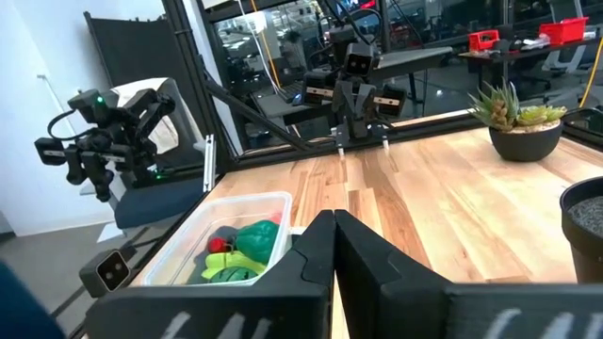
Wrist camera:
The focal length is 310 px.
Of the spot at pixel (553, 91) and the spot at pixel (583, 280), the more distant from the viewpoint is the spot at pixel (553, 91).
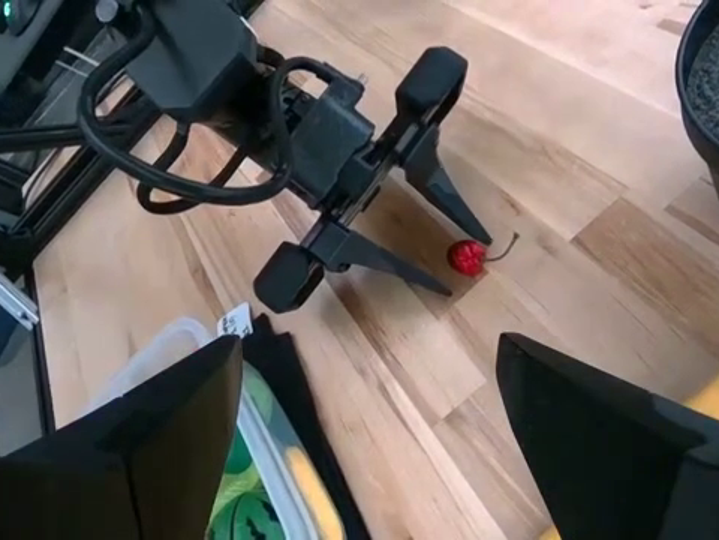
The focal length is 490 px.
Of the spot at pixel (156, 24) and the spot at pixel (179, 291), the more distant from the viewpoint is the spot at pixel (179, 291).
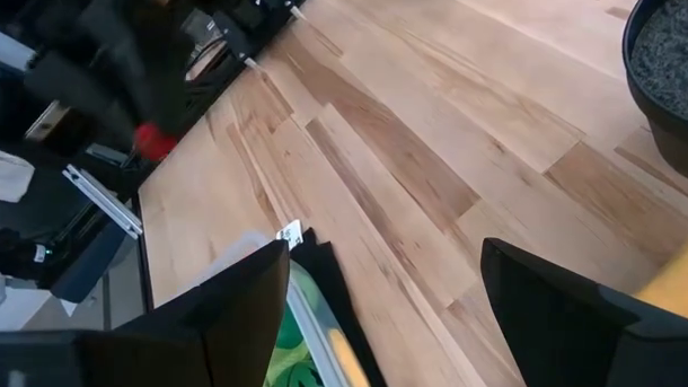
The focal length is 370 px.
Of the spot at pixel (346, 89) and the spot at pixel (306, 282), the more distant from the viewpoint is the spot at pixel (346, 89).
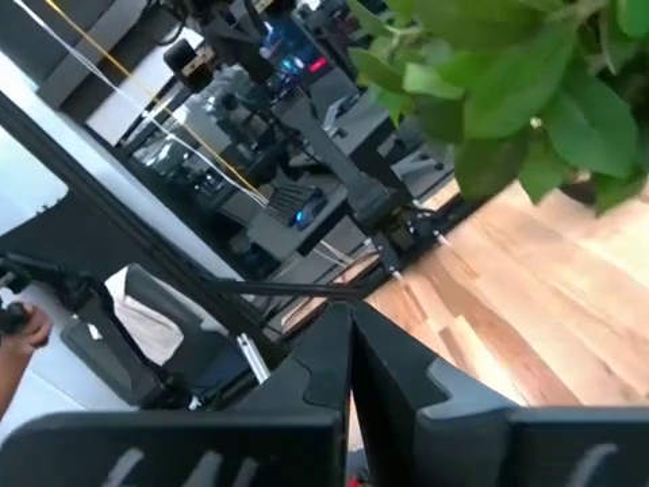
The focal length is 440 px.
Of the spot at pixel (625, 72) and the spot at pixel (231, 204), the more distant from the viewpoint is the spot at pixel (231, 204).
